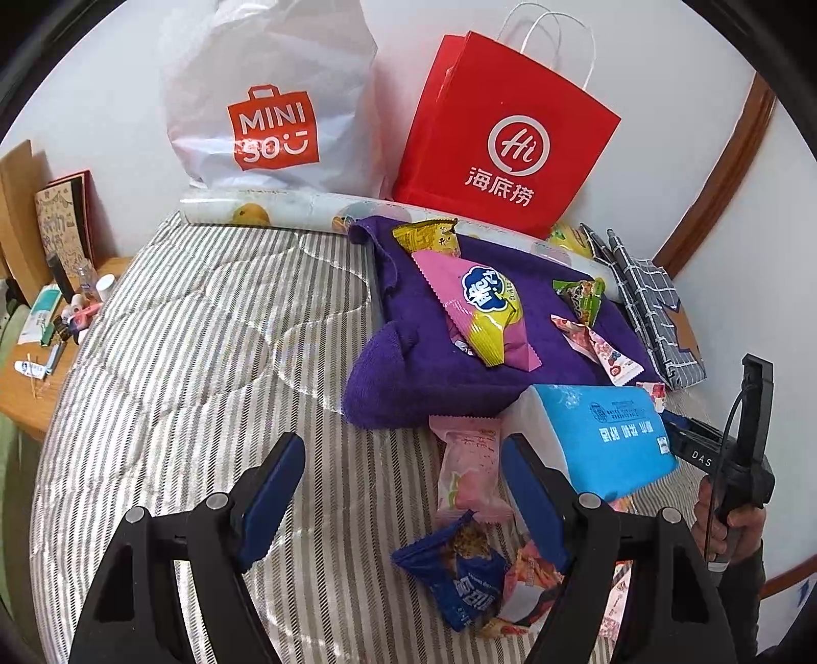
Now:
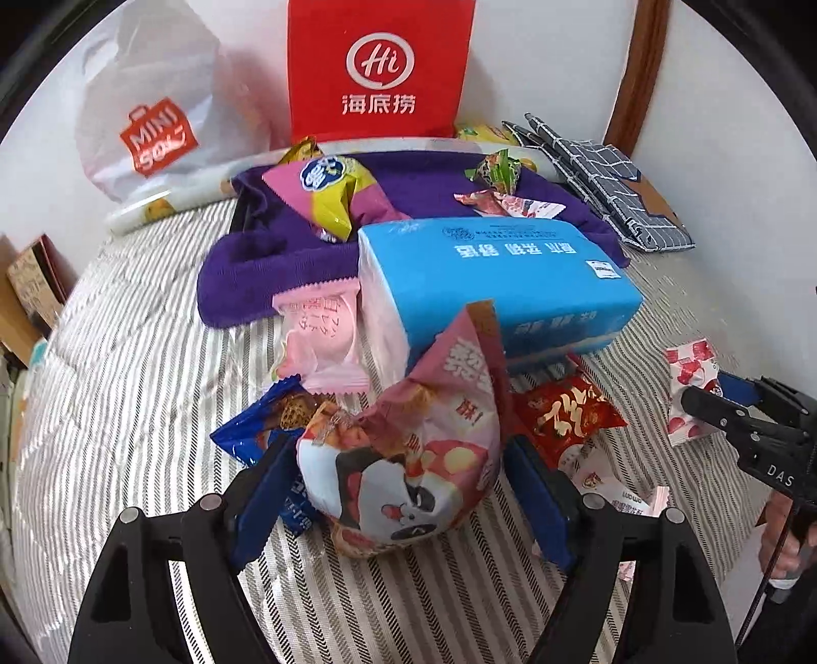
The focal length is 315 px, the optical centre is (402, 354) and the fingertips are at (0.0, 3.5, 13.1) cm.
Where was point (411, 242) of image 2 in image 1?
[576, 419]
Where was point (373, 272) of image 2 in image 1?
[543, 434]
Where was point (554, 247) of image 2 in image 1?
[643, 427]
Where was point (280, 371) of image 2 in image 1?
[456, 502]
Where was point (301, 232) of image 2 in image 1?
[438, 333]
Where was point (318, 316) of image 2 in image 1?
[481, 453]
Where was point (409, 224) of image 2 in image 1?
[569, 395]
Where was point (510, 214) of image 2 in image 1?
[599, 359]
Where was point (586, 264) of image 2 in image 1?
[657, 442]
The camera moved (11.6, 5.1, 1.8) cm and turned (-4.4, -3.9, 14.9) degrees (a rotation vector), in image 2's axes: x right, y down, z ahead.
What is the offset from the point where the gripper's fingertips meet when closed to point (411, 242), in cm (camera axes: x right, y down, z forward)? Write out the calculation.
Same point in image 1: (576, 419)
Lens distortion: too large to triangulate
Depth by eye ≈ 14.3 cm
Right of the camera ≈ 0.4 cm
Down from the camera ≈ -5.3 cm
From the fingertips = (right, down, depth) - fingertips = (0.4, -5.3, 14.3) - (0.0, 3.5, 13.1) = (0.4, -8.8, 1.2) cm
Between the fingers? no
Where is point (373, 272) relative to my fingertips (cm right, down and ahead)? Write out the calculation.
Same point in image 1: (543, 434)
Lens distortion: too large to triangulate
Depth by eye ≈ 14.3 cm
Right of the camera = (x - centre x) * depth / focal length = (373 - 402) * 14.3 / 315 = -1.3 cm
Down from the camera = (y - centre y) * depth / focal length = (272 - 354) * 14.3 / 315 = -3.7 cm
From the fingertips = (right, down, depth) - fingertips = (-1.3, -3.7, 14.3) - (0.0, 3.5, 13.1) = (-1.3, -7.2, 1.2) cm
Between the fingers? no
